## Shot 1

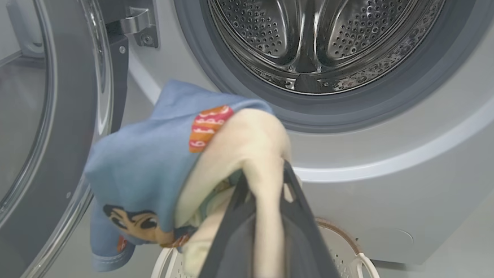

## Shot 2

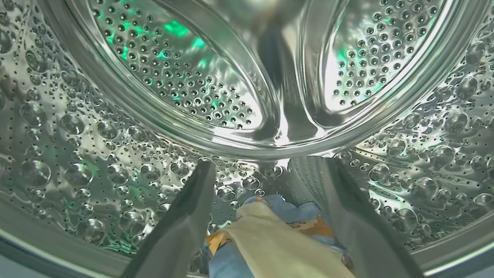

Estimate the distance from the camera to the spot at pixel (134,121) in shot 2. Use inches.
14.0 inches.
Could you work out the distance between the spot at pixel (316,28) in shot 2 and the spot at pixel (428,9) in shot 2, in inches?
Approximately 4.7 inches.
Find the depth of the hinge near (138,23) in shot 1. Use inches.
The hinge near (138,23) in shot 1 sits about 11.7 inches away.
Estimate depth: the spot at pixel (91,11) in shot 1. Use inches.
It's roughly 8.7 inches from the lens.
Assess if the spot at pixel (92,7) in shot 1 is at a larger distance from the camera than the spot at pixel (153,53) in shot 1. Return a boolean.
false
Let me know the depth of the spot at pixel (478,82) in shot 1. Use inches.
Depth: 12.0 inches.
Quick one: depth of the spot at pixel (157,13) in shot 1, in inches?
Roughly 12.2 inches from the viewpoint.
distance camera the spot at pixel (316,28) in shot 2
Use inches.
About 12.3 inches from the camera.
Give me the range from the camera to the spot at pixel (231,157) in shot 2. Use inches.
15.5 inches or so.
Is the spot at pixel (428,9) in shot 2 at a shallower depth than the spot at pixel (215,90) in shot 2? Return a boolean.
true
